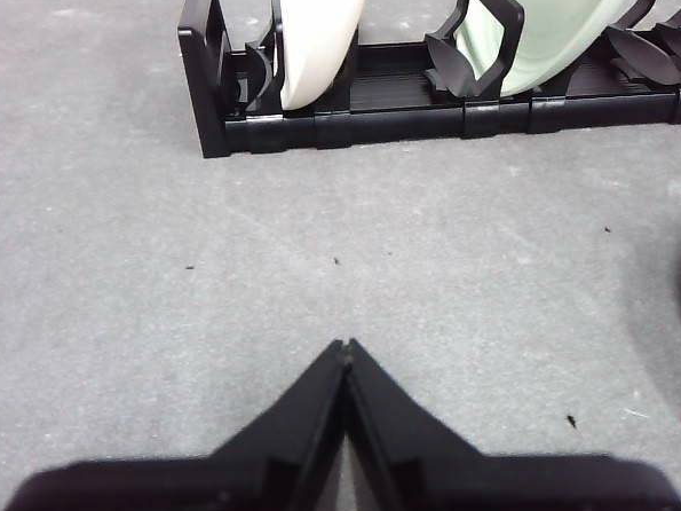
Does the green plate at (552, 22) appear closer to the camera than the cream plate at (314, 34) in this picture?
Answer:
no
